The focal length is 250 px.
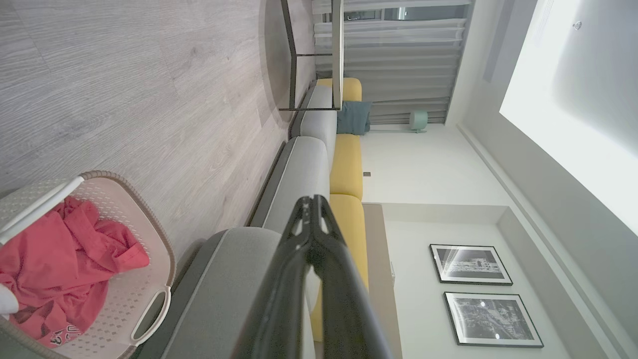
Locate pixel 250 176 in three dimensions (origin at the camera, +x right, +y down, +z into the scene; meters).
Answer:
(-0.355, 0.034, 1.293)

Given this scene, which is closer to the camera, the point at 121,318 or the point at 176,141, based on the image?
the point at 121,318

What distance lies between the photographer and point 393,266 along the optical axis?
2.553 meters

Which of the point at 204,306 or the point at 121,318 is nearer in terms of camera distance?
the point at 121,318

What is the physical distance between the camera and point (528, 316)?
6.855 feet

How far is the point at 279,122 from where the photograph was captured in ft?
6.015

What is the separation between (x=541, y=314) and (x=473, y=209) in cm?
115.6

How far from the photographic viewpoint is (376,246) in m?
2.343

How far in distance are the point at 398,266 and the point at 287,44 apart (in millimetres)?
2446

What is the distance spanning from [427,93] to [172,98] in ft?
14.395

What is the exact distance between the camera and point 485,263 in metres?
2.546

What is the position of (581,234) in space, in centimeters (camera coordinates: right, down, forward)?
(254.2, 61.8, 218.3)

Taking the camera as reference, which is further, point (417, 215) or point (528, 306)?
point (417, 215)

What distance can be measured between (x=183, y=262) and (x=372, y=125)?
4221mm

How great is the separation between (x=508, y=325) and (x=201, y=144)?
2821mm

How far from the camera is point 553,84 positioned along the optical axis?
2.681 m

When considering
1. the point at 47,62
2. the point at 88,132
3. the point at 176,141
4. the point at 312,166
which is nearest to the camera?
the point at 47,62

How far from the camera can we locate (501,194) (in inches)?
115.46

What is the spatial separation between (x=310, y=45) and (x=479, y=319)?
11.658ft

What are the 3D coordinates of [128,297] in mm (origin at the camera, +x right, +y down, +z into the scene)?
(-369, 251, 457)

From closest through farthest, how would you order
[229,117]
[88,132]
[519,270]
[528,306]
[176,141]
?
[88,132], [176,141], [229,117], [528,306], [519,270]

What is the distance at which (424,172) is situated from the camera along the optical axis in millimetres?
3325

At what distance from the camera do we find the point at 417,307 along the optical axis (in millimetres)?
2230
